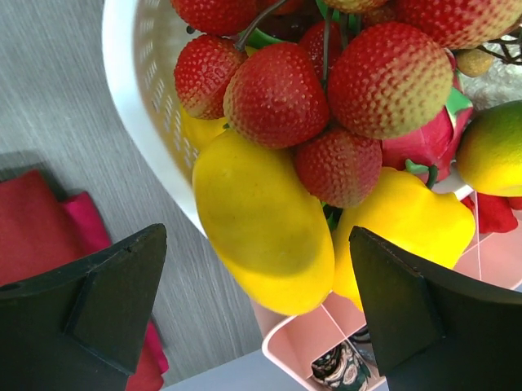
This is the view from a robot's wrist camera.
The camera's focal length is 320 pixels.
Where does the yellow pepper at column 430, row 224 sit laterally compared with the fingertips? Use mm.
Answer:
For the yellow pepper at column 430, row 224: 96 mm to the right.
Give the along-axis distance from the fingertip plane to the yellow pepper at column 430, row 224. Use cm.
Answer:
Roughly 2.0 cm.
